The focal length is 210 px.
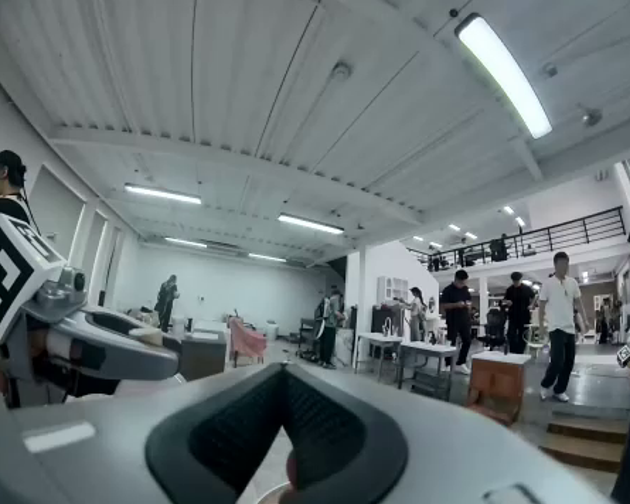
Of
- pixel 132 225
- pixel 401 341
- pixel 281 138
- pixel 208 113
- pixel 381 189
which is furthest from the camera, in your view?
pixel 132 225

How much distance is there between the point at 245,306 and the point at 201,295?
118.4 cm

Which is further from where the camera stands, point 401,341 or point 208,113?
point 401,341

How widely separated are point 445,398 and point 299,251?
4385 millimetres

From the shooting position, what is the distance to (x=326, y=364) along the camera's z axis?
160.78 inches

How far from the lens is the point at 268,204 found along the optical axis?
359.3 centimetres

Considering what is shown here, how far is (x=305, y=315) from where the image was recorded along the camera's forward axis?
223.32 inches

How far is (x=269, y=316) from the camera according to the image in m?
5.37

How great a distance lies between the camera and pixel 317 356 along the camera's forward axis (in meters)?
4.42

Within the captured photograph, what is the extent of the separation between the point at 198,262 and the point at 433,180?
5.30m

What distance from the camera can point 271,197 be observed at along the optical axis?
3.35 meters

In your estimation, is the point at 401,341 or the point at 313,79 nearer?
the point at 313,79

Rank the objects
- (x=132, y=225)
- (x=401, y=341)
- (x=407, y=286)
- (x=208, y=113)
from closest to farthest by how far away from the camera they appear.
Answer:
(x=208, y=113) → (x=401, y=341) → (x=132, y=225) → (x=407, y=286)

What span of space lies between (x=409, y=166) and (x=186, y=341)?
3.09m

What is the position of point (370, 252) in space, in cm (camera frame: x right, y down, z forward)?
(134.8, 1.3, 521.5)

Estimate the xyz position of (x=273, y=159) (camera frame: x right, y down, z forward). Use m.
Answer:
(-0.464, -1.103, 2.395)

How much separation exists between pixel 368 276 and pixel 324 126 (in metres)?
3.66

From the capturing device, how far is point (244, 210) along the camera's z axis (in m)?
3.85

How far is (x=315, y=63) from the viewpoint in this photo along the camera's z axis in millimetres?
1272

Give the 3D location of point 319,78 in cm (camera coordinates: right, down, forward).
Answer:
(6.9, -132.1, 140.0)

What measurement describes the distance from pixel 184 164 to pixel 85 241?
2.78 meters

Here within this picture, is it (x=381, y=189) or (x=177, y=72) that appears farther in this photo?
(x=381, y=189)

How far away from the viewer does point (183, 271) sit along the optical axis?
4.86 metres
